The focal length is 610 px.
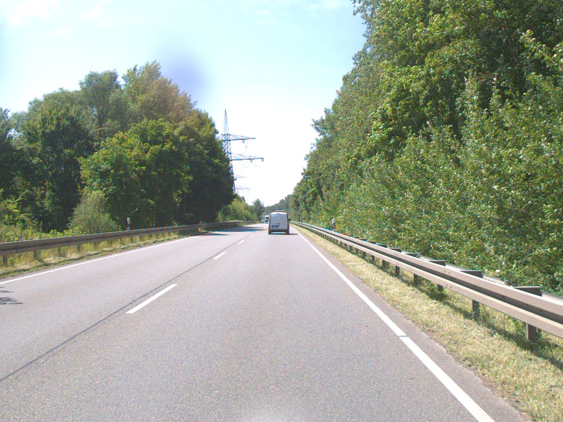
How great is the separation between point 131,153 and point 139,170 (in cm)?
186

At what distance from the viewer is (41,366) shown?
6188 millimetres

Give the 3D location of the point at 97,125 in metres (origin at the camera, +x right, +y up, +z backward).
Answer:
(-21.07, 9.33, -70.28)

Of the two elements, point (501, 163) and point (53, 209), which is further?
point (53, 209)

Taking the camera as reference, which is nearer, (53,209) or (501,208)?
(501,208)

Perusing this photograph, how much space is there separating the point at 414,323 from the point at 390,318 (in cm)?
49

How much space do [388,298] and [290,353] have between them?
458 centimetres

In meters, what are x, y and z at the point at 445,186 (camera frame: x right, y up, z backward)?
(4.56, 0.66, -16.93)

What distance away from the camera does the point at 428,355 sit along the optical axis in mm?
6685

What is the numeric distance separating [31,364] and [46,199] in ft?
202

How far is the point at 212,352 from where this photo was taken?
6857 millimetres

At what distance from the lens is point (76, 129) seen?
57476mm

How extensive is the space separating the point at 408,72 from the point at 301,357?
19.7 m

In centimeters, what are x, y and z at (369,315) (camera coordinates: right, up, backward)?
(135, -154, -940)

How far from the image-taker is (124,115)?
6510 centimetres

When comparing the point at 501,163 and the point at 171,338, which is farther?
the point at 501,163

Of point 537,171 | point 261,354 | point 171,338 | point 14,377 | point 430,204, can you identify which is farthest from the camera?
point 430,204

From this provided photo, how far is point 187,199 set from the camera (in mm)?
67440

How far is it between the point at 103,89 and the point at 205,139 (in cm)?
1201

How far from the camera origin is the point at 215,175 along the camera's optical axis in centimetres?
6318

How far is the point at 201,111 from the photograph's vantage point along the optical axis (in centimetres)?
7385

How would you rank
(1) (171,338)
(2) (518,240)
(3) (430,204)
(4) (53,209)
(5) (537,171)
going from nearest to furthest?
(1) (171,338)
(5) (537,171)
(2) (518,240)
(3) (430,204)
(4) (53,209)

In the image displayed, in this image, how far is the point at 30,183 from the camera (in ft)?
208
